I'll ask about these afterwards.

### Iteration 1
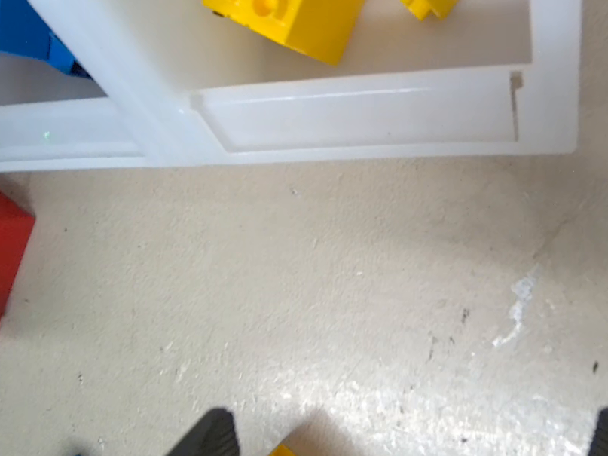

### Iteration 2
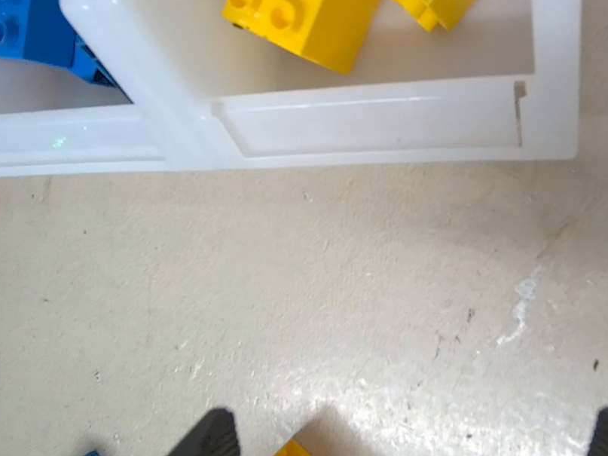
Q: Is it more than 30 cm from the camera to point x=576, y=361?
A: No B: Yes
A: A
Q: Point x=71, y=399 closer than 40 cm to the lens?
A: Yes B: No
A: A
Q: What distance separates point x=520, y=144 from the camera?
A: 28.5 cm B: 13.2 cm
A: B
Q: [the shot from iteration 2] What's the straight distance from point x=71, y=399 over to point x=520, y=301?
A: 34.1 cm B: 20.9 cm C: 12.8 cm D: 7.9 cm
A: B
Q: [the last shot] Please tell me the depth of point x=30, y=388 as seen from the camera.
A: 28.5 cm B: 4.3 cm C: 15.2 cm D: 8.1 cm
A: A
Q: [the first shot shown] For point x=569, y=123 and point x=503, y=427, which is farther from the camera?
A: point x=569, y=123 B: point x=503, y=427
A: B
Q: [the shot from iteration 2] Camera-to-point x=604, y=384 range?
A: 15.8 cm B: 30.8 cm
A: A
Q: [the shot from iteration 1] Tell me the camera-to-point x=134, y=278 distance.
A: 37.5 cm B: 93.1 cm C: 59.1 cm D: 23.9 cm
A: D
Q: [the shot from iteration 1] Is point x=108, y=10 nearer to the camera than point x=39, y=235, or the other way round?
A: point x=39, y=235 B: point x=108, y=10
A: B
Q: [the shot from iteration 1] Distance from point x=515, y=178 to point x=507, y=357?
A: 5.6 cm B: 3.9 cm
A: A
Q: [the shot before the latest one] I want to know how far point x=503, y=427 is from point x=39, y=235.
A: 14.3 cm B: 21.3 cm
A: B
